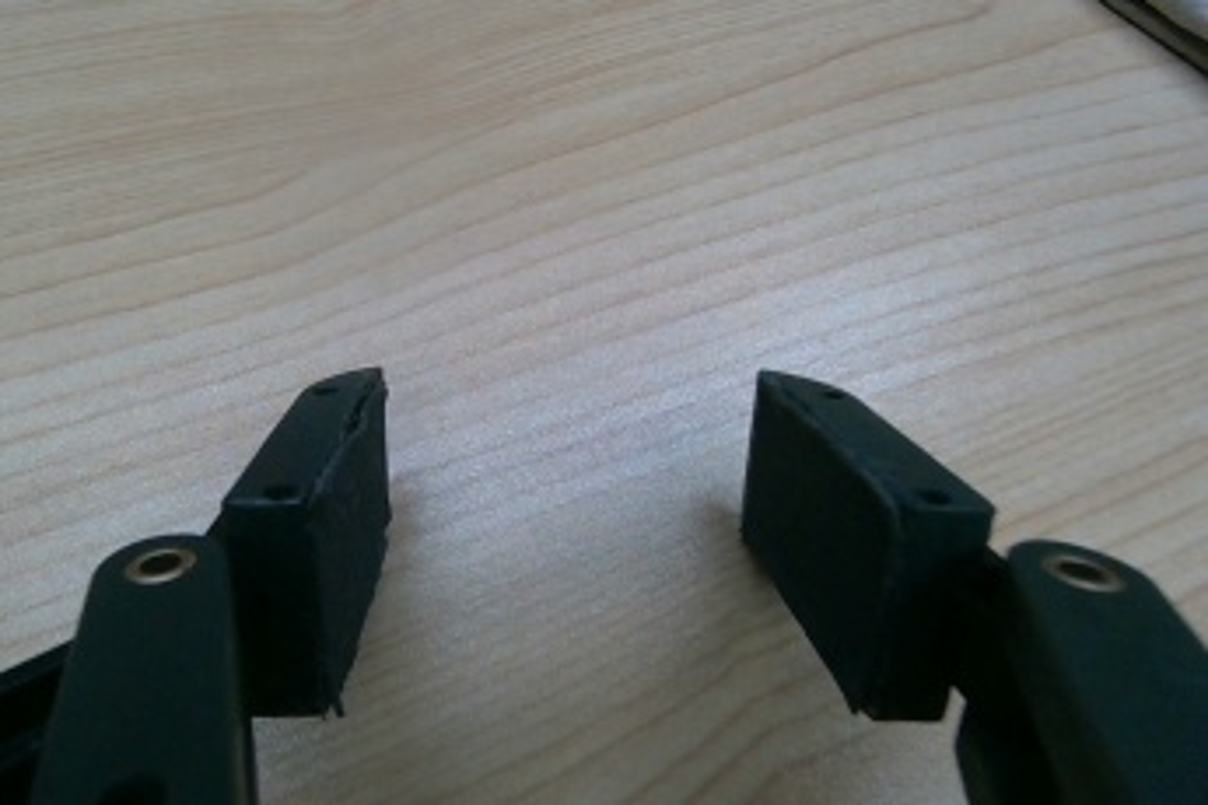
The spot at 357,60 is 0.0 cm above the table.
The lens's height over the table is 10.3 cm.
